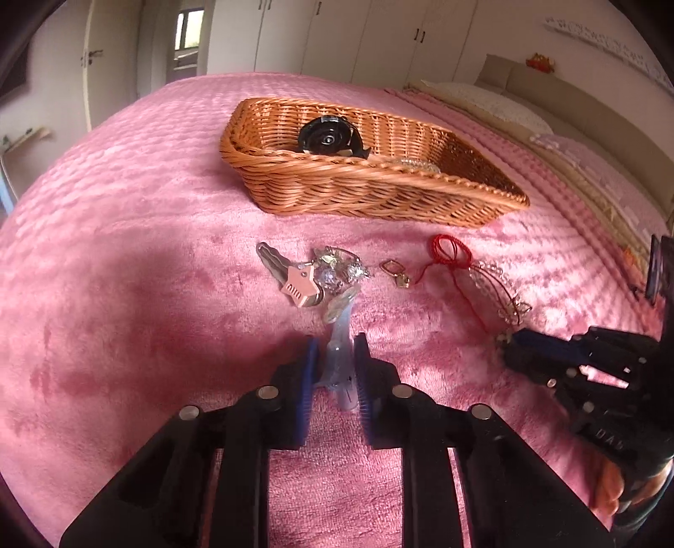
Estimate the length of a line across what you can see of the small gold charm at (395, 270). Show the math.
Physical span ≈ 2.4 cm
Endpoints: (386, 260), (409, 286)
Span in pixels = √((409 - 386)² + (286 - 260)²) = 35 px
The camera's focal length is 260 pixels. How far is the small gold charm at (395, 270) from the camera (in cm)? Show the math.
Depth = focal length × physical span / span in pixels = 260 × 2.4 / 35 = 17.8 cm
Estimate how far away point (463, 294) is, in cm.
17.3
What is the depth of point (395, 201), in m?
0.197
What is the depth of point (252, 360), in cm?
11.2
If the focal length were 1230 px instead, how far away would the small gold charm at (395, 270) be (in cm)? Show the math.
Depth = focal length × physical span / span in pixels = 1230 × 2.4 / 35 = 84.3 cm
